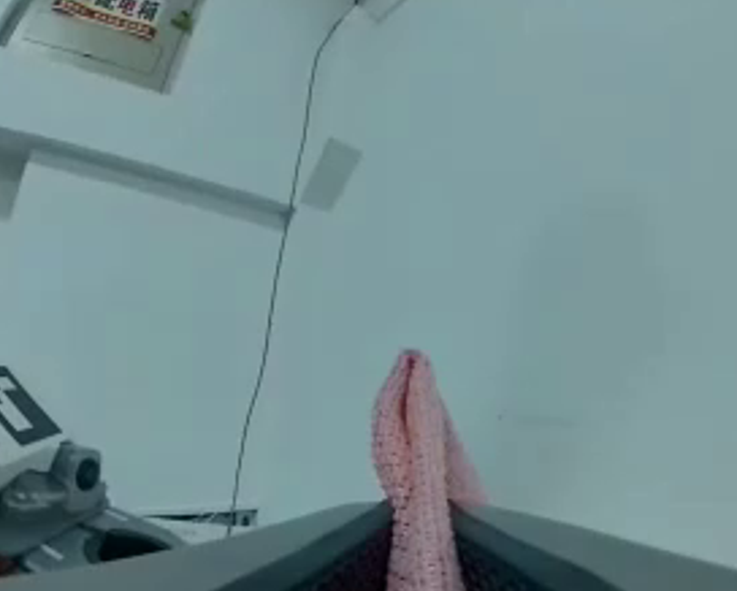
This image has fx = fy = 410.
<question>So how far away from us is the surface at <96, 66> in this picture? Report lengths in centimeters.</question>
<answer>86.4 centimeters.</answer>
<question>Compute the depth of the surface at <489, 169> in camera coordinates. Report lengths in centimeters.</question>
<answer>About 69.0 centimeters.</answer>
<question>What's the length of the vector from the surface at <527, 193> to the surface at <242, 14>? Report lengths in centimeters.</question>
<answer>Looks like 102.7 centimeters.</answer>
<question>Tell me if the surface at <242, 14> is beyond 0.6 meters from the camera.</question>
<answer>yes</answer>
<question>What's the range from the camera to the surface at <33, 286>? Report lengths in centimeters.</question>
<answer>It's about 78.0 centimeters away.</answer>
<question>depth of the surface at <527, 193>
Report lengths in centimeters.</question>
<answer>About 61.5 centimeters from the camera.</answer>
